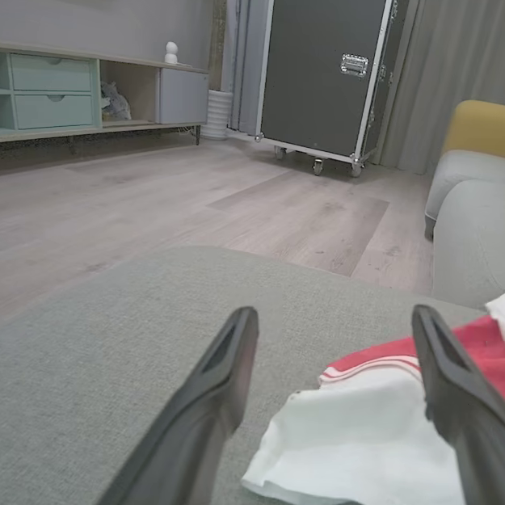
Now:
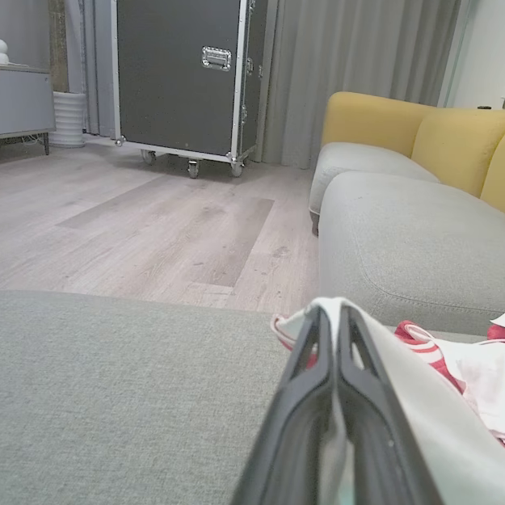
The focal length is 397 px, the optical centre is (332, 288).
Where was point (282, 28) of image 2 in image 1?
[417, 36]
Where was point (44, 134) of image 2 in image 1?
[197, 126]
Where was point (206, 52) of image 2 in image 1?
[345, 59]
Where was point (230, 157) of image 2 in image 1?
[353, 158]
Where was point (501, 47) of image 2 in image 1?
out of view
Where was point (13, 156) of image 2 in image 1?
[171, 143]
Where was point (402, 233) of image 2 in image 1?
out of view
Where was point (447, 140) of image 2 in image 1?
out of view
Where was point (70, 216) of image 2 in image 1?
[216, 198]
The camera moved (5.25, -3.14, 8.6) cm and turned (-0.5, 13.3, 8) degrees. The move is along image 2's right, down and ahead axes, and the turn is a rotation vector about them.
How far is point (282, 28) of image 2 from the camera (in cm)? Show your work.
In image 1: (417, 36)
Lens distortion: small
Corrected for the turn = (417, 36) rotated by (0.5, -13.3, -8) degrees = (288, 31)
Shift in x = 288 - 282 = 6 px, too small to triangulate
Depth by eye ≈ 303.0 cm
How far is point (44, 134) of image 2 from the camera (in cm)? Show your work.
In image 1: (197, 126)
Lens distortion: too large to triangulate
Depth by eye ≈ 233.1 cm
